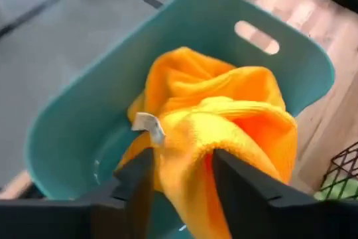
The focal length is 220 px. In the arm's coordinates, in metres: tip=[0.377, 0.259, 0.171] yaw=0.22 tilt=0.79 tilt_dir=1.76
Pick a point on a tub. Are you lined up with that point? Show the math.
Tub: at (79, 126)
Going straight down, the gripper lands at: (186, 159)
Error right in the image: about -0.095 m
Error up in the image: about 0.058 m
Image right, in the arm's axes = (cos(yaw), sin(yaw)) = (cos(0.22), sin(0.22)) = (0.976, 0.218)
Image up, in the arm's axes = (-sin(yaw), cos(yaw)) = (-0.218, 0.976)
Move = error right * image right + error up * image up = -0.095 * (0.976, 0.218) + 0.058 * (-0.218, 0.976) = (-0.105, 0.036) m
Goal = tip + move = (0.377, 0.259) + (-0.105, 0.036) = (0.272, 0.295) m
Length of the move = sqrt((-0.105)^2 + 0.036^2) = 0.111 m
Lined up (within 0.02 m)? 0.111 >= 0.02, so no
